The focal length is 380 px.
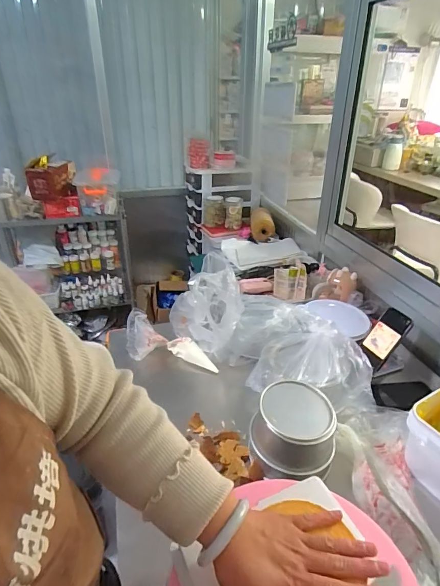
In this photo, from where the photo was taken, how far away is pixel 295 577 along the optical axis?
1.227 feet

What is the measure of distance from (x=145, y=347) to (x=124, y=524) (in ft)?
1.39

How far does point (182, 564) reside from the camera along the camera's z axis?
0.46 meters

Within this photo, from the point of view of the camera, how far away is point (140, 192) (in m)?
2.11

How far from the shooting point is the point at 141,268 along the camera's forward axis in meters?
2.31

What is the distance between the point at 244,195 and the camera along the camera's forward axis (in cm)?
177.9

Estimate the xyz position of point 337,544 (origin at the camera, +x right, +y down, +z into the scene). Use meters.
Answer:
(0.127, 0.271, 0.409)

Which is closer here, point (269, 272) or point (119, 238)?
point (269, 272)

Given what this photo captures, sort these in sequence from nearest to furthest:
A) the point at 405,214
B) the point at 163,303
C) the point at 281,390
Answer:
the point at 281,390
the point at 163,303
the point at 405,214

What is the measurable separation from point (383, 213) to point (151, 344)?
7.251ft

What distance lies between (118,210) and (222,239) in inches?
20.04

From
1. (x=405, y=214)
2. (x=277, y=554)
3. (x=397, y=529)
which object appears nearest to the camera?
(x=277, y=554)

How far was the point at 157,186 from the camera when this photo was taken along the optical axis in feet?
7.03

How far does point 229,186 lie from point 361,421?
129.0 cm

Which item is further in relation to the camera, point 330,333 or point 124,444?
point 330,333

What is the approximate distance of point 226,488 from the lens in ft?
1.34

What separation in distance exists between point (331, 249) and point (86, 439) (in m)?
1.12

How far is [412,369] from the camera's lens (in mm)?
944

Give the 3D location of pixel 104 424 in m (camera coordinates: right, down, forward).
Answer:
(-0.124, 0.140, 0.407)

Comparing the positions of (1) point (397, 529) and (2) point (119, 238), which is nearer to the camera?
(1) point (397, 529)

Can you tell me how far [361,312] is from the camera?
43.35 inches

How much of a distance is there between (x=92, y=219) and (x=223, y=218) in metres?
0.62

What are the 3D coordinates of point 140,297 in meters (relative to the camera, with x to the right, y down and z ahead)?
(-0.418, 0.018, 1.981)
